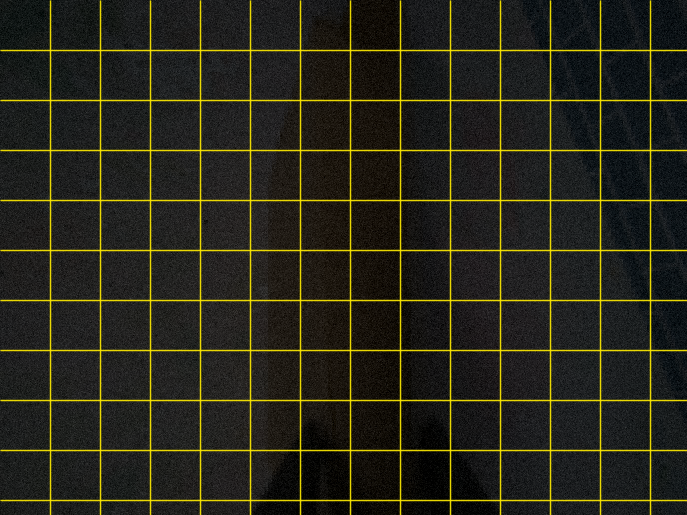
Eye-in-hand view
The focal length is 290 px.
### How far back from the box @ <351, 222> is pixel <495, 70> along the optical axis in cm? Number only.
28.0

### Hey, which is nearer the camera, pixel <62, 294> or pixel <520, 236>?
pixel <62, 294>

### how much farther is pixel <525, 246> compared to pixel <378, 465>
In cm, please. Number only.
25.1

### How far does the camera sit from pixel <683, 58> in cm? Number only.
31.9

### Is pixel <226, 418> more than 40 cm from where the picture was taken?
no

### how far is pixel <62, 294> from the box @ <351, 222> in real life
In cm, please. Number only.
20.3

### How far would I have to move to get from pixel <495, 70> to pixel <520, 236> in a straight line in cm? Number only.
21.2

